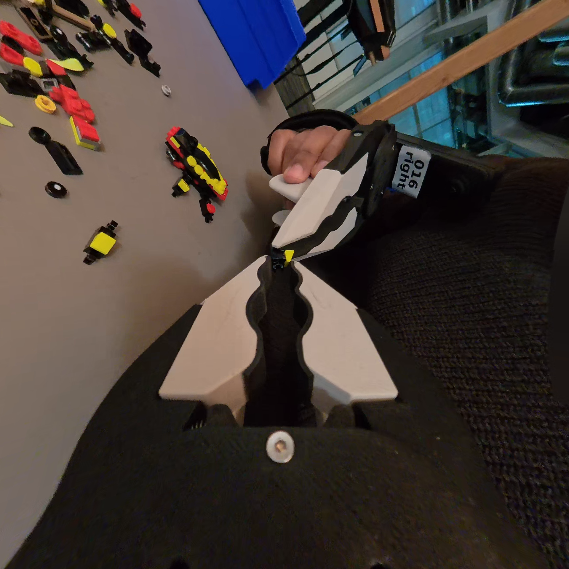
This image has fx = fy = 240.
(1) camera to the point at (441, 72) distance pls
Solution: 207.8cm
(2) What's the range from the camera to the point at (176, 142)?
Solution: 19.0cm
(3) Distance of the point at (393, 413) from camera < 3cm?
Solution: no
